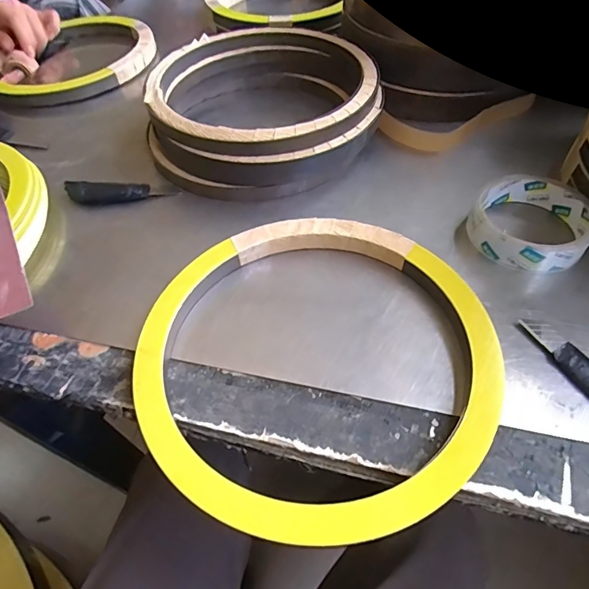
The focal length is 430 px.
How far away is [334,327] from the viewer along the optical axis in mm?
303

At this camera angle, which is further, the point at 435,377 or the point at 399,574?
the point at 399,574

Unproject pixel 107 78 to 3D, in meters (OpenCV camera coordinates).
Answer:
(-0.227, -0.263, 0.517)

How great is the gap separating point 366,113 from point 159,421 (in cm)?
31.4

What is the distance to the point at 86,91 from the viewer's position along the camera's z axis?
517 millimetres

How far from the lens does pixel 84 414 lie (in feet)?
1.900

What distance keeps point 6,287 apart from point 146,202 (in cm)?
14.8

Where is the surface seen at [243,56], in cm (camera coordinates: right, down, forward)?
(-5.8, -27.0, 48.4)

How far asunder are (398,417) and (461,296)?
0.310 ft

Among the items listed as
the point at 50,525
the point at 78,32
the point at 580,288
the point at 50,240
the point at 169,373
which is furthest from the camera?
the point at 50,525

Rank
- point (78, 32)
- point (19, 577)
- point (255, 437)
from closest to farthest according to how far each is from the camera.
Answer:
point (255, 437), point (78, 32), point (19, 577)

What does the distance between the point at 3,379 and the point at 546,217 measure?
0.431m

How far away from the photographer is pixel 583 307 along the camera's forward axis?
299mm

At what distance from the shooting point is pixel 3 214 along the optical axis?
13.65 inches

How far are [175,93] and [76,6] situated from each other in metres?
0.578

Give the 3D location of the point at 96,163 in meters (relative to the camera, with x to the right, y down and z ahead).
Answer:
(-0.202, -0.133, 0.435)

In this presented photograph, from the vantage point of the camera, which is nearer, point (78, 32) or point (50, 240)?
point (50, 240)

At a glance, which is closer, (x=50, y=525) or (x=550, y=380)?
(x=550, y=380)

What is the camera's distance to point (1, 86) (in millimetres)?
518

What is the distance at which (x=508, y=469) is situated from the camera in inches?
9.31

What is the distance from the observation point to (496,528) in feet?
2.660

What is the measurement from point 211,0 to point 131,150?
306 mm

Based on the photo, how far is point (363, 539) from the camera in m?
0.204
